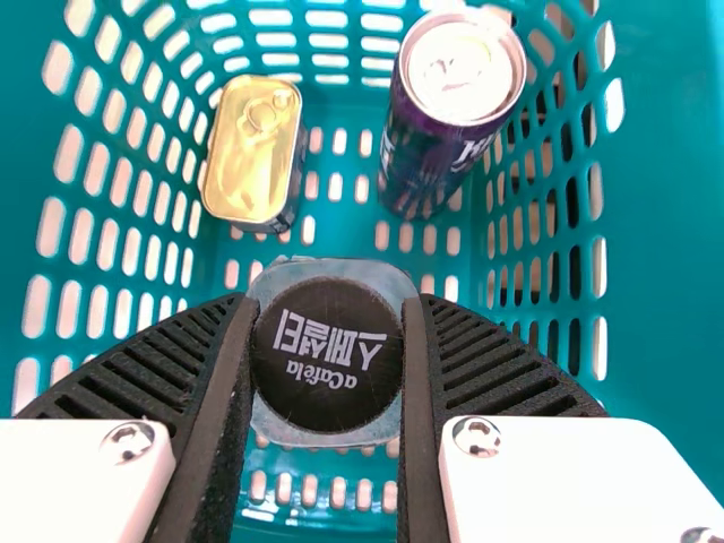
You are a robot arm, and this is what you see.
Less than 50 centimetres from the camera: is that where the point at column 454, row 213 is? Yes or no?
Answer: yes
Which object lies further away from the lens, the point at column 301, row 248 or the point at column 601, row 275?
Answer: the point at column 301, row 248
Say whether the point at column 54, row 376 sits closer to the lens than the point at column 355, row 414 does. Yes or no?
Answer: no
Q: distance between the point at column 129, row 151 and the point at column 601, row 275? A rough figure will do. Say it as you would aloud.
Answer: twenty-four centimetres
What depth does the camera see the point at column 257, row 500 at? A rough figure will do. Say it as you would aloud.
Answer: thirty centimetres
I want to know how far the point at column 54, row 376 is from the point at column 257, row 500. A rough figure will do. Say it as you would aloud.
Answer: seventeen centimetres
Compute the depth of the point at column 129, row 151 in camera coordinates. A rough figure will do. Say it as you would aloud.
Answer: twenty-four centimetres
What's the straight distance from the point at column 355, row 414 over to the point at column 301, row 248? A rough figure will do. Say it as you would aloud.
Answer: twenty-three centimetres
